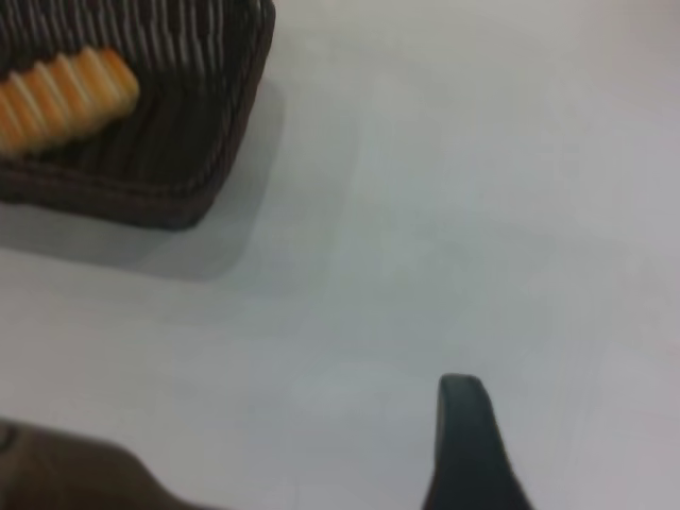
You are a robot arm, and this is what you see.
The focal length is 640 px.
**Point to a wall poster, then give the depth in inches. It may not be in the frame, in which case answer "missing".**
missing

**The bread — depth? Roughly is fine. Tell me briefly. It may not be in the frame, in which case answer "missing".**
Measured from the camera, the bread is 19 inches away.

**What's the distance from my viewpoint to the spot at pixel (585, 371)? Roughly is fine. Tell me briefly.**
The camera is separated from the spot at pixel (585, 371) by 18 inches.

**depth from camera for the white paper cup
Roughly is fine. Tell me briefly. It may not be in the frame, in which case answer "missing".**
missing

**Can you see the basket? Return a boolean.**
true

